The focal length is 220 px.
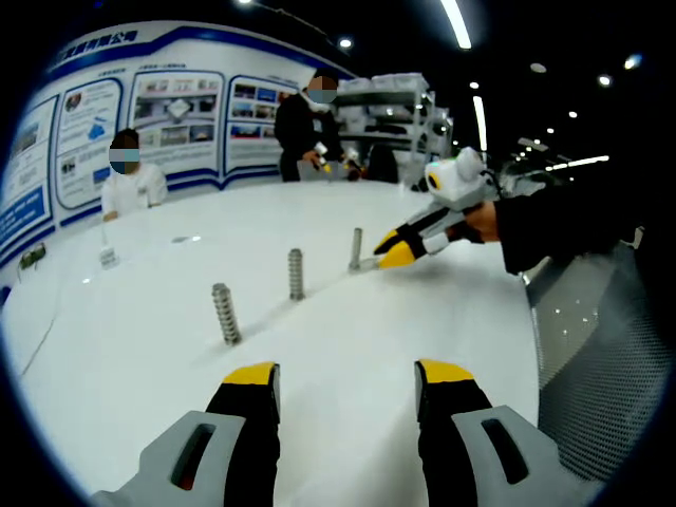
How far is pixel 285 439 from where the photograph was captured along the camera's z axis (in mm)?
104

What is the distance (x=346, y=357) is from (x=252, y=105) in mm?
2573

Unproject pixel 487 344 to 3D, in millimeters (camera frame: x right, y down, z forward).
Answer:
(150, 89, 185)

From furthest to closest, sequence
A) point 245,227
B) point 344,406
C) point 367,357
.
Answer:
1. point 245,227
2. point 367,357
3. point 344,406

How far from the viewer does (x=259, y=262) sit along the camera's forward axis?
12.52 inches

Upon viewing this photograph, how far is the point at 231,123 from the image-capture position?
174.7 cm

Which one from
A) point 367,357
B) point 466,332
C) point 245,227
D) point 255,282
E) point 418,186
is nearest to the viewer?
point 367,357

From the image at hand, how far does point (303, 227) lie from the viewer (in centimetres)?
47.9

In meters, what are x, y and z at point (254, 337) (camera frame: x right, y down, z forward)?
(-0.081, 0.072, 0.185)

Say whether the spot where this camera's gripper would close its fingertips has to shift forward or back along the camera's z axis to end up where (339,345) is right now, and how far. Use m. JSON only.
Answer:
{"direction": "forward", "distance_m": 0.072}

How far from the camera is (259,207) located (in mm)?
647

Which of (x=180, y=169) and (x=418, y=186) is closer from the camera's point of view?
(x=418, y=186)

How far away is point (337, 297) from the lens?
25.5cm

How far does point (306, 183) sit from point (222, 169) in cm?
125.1

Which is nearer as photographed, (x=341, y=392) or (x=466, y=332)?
(x=341, y=392)

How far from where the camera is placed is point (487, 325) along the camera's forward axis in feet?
0.696

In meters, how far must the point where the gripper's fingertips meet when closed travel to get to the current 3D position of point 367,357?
0.068

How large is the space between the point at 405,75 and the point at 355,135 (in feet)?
3.154

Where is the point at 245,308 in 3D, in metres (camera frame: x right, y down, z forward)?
(-0.104, 0.053, 0.220)

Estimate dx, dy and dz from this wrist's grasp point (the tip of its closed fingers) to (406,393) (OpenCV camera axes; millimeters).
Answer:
(44, 43, 28)

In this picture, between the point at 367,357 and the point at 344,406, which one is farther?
the point at 367,357

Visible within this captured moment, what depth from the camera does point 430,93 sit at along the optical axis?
198.5cm

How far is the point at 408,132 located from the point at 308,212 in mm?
2091

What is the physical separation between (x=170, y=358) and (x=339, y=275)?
0.754ft

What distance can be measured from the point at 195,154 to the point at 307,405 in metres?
2.265

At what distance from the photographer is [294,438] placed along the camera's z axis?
106mm

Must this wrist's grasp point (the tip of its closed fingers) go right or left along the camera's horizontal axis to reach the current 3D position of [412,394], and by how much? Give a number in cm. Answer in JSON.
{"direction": "right", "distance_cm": 4.9}
